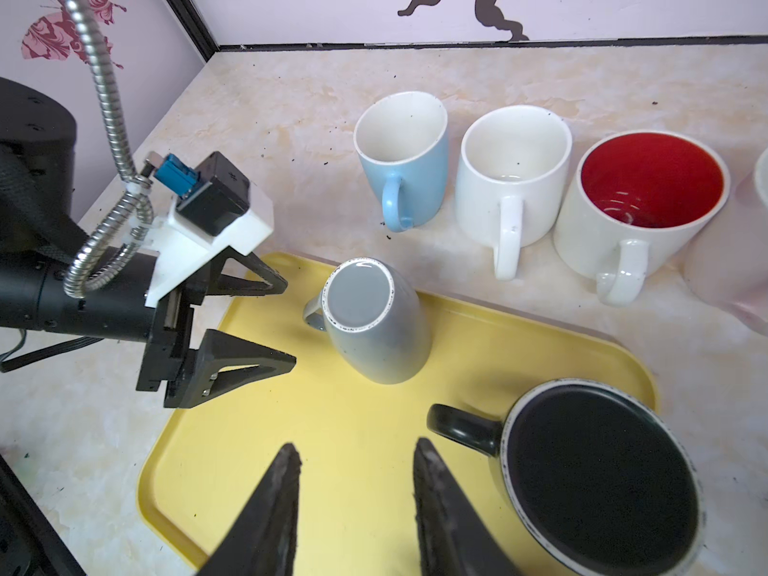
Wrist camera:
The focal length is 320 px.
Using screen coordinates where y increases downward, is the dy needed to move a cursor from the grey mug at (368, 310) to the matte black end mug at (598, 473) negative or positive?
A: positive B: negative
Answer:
A
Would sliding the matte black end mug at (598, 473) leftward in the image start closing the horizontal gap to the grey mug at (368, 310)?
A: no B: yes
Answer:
B
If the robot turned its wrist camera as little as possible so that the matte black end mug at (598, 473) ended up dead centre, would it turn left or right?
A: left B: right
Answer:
B
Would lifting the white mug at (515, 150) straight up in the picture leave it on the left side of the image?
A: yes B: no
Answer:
B
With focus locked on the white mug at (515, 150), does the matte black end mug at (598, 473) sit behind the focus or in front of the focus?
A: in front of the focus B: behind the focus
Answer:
A
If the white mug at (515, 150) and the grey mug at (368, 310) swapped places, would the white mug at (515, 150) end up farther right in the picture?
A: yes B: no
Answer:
B
